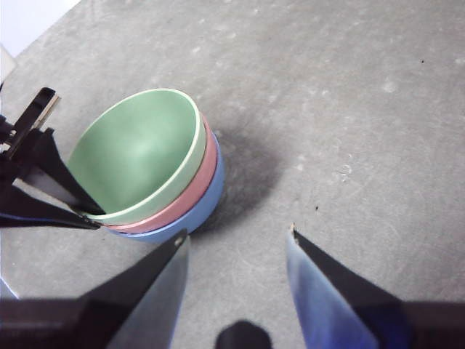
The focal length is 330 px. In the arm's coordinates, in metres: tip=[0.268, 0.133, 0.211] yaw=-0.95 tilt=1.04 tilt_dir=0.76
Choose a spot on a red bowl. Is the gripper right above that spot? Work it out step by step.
Red bowl: at (208, 169)
Going straight down, the gripper lands at: (287, 337)
Offset right in the picture ≈ -0.053 m
Offset up in the picture ≈ 0.127 m
Picture right, in the arm's axes = (cos(yaw), sin(yaw)) = (cos(-0.95), sin(-0.95)) = (0.582, -0.813)
Picture up, in the arm's axes = (-sin(yaw), cos(yaw)) = (0.813, 0.582)
Move = offset right × picture right + offset up × picture up = -0.053 × (0.582, -0.813) + 0.127 × (0.813, 0.582) = (0.072, 0.117) m
New position = tip + move = (0.268, 0.133) + (0.072, 0.117) = (0.340, 0.250) m
Distance to move = √(0.072² + 0.117²) = 0.137 m
Lined up (within 0.02 m)? 0.137 ≥ 0.02, so no
